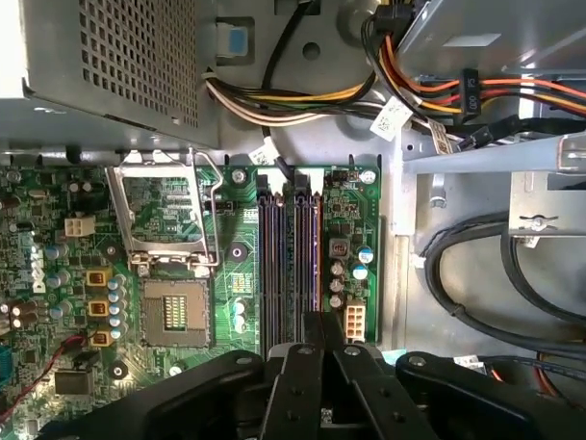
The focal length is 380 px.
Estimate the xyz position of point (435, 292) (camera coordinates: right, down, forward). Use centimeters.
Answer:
(8.4, 4.3, 22.4)

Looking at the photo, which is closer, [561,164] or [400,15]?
[561,164]

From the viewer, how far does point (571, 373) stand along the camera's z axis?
0.691 feet

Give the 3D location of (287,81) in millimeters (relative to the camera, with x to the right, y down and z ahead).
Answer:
(-3, -78, 215)

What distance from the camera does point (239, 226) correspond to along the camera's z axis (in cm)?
21.6

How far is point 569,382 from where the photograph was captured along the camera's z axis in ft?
0.737

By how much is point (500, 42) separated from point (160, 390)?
0.555 feet

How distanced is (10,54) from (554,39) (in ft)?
0.579

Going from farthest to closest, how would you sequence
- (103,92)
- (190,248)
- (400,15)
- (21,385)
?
(21,385)
(190,248)
(400,15)
(103,92)

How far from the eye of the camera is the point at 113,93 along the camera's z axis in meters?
0.103

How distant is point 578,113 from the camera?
0.187 meters

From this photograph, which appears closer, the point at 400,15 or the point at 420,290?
the point at 400,15

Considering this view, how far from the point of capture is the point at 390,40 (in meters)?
0.159

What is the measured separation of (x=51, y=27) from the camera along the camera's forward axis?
0.256ft

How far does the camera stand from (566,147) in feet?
0.250

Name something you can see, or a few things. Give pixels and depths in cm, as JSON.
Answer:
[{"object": "perforated power supply", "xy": [131, 52], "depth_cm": 11.6}, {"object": "socket", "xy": [175, 313], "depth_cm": 22.4}]

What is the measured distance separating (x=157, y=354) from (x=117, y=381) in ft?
0.102

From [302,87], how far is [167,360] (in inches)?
7.08
